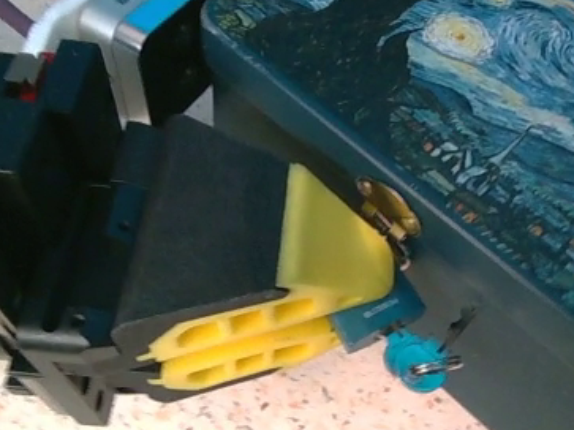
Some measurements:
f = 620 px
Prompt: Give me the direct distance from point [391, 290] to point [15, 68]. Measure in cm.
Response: Approx. 10.6 centimetres.

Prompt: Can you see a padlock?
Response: Yes.

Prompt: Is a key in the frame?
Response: Yes.

